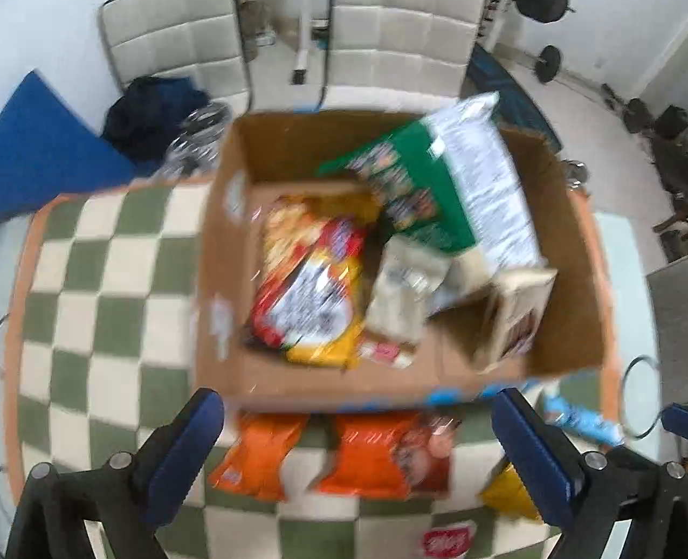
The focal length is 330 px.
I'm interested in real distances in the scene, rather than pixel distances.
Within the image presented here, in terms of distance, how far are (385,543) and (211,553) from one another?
0.187m

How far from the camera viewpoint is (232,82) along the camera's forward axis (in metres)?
0.776

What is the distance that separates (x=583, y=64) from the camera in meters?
1.478

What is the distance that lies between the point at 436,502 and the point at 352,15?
0.956 metres

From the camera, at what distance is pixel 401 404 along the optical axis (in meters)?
0.209

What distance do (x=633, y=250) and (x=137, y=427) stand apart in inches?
29.06

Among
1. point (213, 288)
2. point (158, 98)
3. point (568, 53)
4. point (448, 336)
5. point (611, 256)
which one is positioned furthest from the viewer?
point (568, 53)

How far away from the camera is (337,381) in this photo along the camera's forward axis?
30.4 cm

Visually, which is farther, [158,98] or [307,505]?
[158,98]

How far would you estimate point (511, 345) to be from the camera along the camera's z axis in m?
0.286

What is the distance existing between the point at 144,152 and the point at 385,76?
0.682 metres

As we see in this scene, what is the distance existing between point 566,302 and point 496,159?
0.158 m

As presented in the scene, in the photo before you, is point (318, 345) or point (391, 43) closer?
point (318, 345)

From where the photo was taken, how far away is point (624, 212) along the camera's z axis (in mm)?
1289

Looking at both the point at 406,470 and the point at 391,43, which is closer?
the point at 406,470

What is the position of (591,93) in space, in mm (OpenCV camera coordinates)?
(1785, -1396, 1627)

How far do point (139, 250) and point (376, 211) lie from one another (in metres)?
0.279

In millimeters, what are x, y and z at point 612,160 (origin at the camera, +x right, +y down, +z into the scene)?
(1617, -749, 1419)

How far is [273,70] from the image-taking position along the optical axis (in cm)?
142.5

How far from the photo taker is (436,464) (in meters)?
0.277

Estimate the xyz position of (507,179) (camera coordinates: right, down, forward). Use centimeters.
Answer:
(14.7, -9.2, 26.5)

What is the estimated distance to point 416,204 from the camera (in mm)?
255

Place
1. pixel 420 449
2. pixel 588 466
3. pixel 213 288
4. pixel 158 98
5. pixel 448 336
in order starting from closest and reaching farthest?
pixel 588 466 < pixel 213 288 < pixel 420 449 < pixel 448 336 < pixel 158 98
